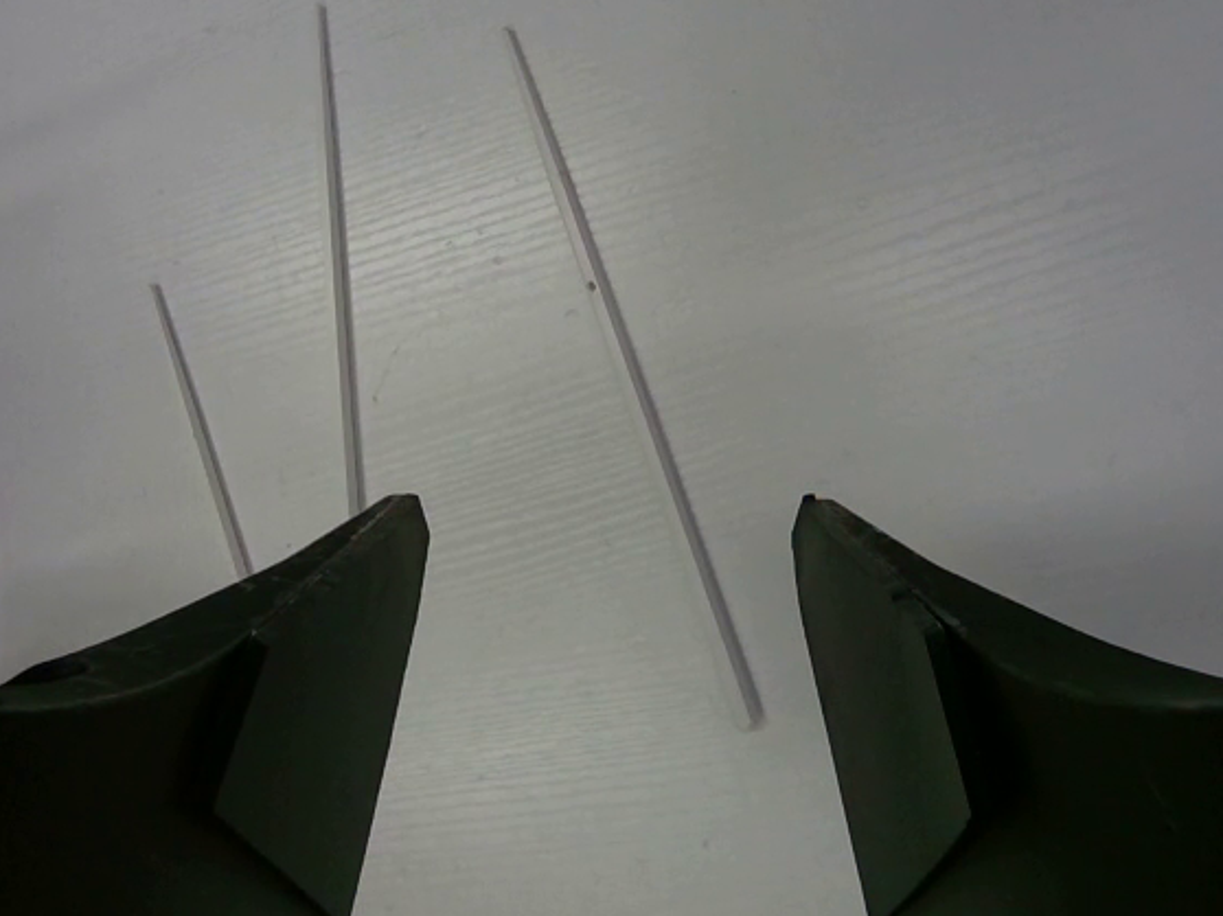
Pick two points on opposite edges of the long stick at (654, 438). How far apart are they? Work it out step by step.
Physical span ≈ 22.9 cm
Opposite edges: (514, 31), (753, 725)
Span in pixels = √((753 − 514)² + (725 − 31)²) = 734 px
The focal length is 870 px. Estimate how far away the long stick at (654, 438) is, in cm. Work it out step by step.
Distance = focal length × physical span ÷ span in pixels = 870 × 22.9 ÷ 734 = 27.1 cm
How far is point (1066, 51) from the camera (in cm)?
23.3
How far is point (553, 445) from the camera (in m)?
0.277
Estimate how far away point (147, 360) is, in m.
0.311
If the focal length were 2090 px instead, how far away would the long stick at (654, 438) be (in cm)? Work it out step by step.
Distance = focal length × physical span ÷ span in pixels = 2090 × 22.9 ÷ 734 = 65.2 cm
